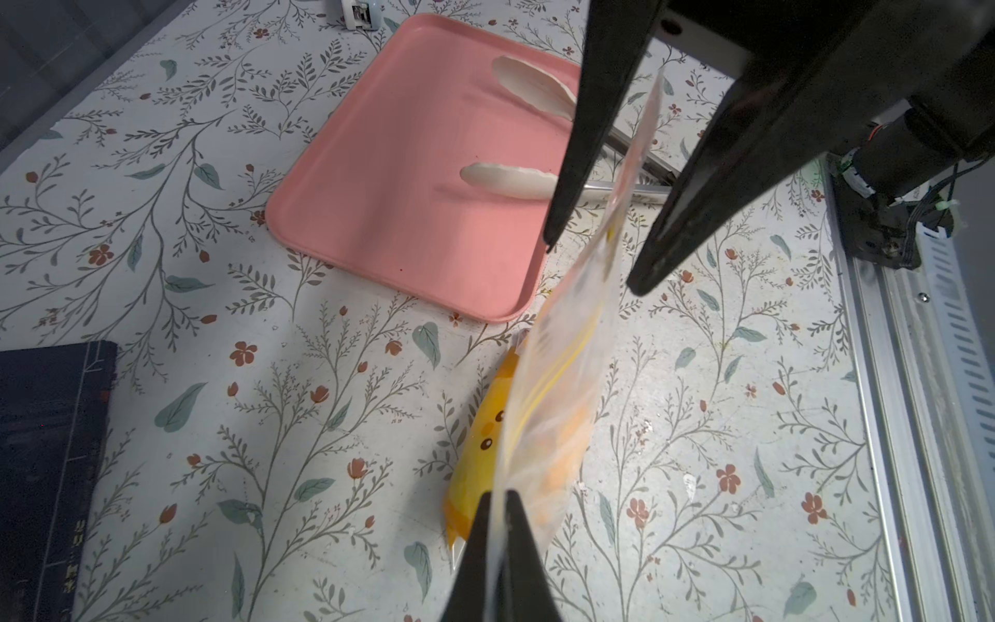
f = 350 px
Prompt: fingertips—the pink tray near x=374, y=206 distance, in cm? Return JSON.
Response: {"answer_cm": 26.0}

